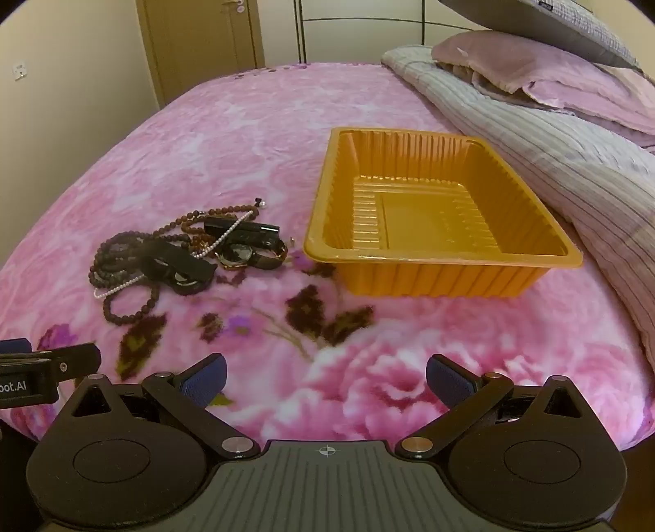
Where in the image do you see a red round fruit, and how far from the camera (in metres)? not in frame
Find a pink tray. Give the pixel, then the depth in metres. no pink tray visible
